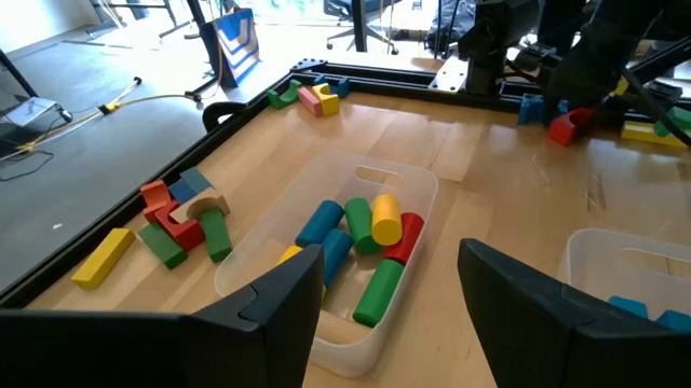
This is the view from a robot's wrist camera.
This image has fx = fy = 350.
**Give me the direct distance from the surface at (349, 115) to the surface at (591, 241). Report lengths in m.**
0.39 m.

**How far does the surface at (403, 49) lie from the point of view of this shot, in m?**
2.97 m.

**i need the depth for the surface at (319, 293)
Report lengths in m.**
0.09 m.

**Depth estimate for the surface at (591, 241), please. Report lengths in m.**
0.36 m.

**What distance separates the surface at (50, 71) from the surface at (403, 49), in m?**
3.59 m.

